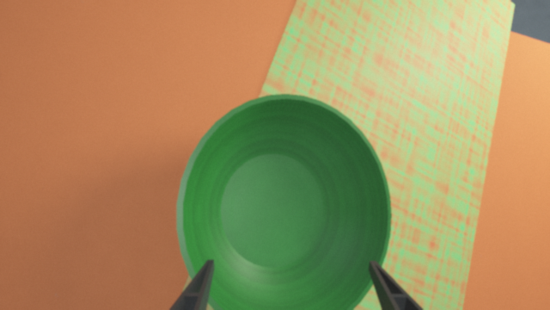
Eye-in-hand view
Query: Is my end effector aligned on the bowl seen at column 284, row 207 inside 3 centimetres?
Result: Yes.
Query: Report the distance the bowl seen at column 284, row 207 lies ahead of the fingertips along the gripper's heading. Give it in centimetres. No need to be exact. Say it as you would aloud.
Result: Eight centimetres.
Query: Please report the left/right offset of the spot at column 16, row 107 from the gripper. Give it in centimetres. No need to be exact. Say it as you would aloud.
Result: Left: fourteen centimetres.
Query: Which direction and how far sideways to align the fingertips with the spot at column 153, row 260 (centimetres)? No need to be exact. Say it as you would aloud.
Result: Left: seven centimetres.
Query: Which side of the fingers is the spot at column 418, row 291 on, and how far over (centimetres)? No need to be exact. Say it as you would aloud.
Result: Right: eleven centimetres.
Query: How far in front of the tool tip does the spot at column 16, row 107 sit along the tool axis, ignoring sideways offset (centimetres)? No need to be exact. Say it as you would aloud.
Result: Five centimetres.
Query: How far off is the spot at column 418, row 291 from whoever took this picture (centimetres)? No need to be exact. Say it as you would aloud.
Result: Twenty-seven centimetres.
